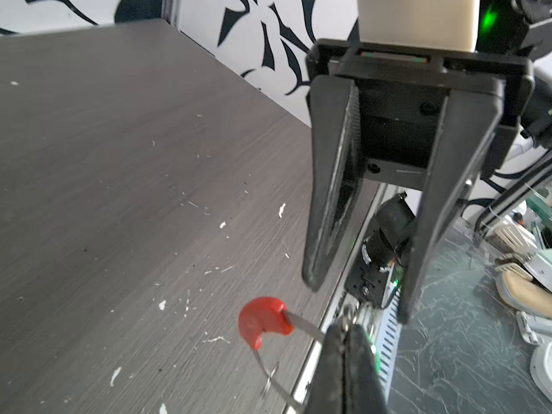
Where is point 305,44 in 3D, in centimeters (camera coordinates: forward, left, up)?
(71.6, -7.7, 38.9)

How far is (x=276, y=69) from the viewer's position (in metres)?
0.80

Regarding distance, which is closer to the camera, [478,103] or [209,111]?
[478,103]

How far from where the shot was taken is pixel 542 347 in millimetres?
509

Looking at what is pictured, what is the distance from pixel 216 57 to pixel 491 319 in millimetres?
939

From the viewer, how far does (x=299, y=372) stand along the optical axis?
16.25 inches

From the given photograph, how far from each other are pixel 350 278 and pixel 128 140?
0.44 metres

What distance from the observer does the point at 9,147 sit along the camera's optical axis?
1.600ft

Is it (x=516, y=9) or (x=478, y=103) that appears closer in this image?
(x=478, y=103)

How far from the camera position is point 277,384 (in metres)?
0.39

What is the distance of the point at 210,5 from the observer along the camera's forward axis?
2.626 feet

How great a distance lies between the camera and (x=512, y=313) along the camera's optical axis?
57.9 cm

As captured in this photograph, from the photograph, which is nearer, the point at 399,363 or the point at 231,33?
the point at 399,363

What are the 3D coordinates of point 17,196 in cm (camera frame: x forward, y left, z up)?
(45.1, 31.2, 1.7)

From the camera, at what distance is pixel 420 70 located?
111 millimetres

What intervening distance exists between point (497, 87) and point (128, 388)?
1.360 ft

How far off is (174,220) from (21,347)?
190mm
